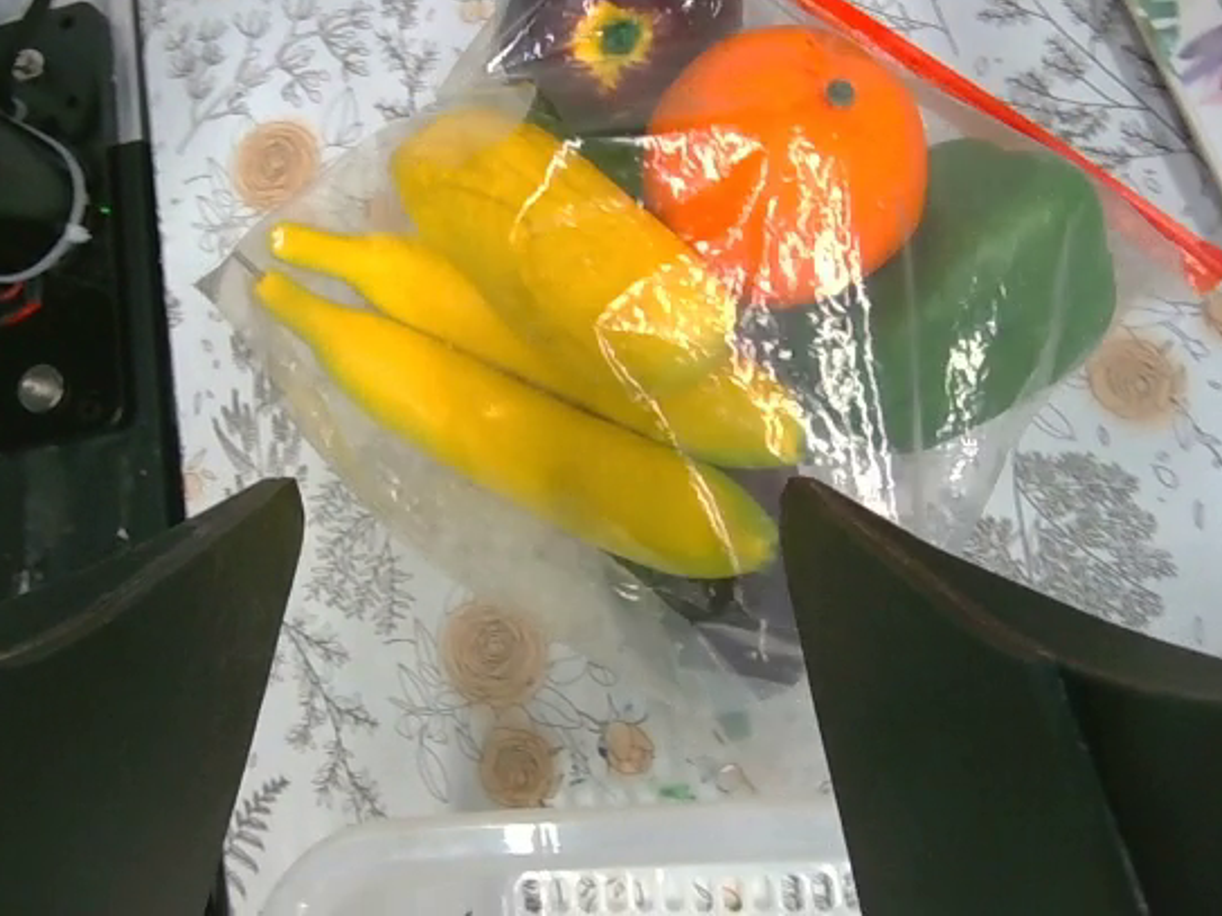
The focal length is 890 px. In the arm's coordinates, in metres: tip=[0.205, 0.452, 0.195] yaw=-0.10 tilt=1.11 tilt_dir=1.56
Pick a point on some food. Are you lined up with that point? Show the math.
Food: pixel (626, 494)
Spot straight below the gripper: (603, 534)
Error right in the picture ≈ 0.007 m
Error up in the picture ≈ 0.010 m
Picture right, in the arm's axes = (cos(yaw), sin(yaw)) = (cos(-0.10), sin(-0.10)) = (0.995, -0.100)
Picture up, in the arm's axes = (-sin(yaw), cos(yaw)) = (0.100, 0.995)
Move = error right · picture right + error up · picture up = 0.007 · (0.995, -0.100) + 0.010 · (0.100, 0.995) = (0.008, 0.009) m
New position = tip + move = (0.205, 0.452) + (0.008, 0.009) = (0.213, 0.461) m
Distance to move = √(0.008² + 0.009²) = 0.012 m
Lined up (within 0.02 m)? 0.012 < 0.02, so yes
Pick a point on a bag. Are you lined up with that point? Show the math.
Bag: pixel (696, 246)
Spot straight below the gripper: (603, 534)
Error right in the picture ≈ 0.028 m
Error up in the picture ≈ 0.068 m
Picture right, in the arm's axes = (cos(yaw), sin(yaw)) = (cos(-0.10), sin(-0.10)) = (0.995, -0.100)
Picture up, in the arm's axes = (-sin(yaw), cos(yaw)) = (0.100, 0.995)
Move = error right · picture right + error up · picture up = 0.028 · (0.995, -0.100) + 0.068 · (0.100, 0.995) = (0.035, 0.065) m
New position = tip + move = (0.205, 0.452) + (0.035, 0.065) = (0.240, 0.517) m
Distance to move = √(0.035² + 0.065²) = 0.074 m
Lined up (within 0.02 m)? 0.074 ≥ 0.02, so no
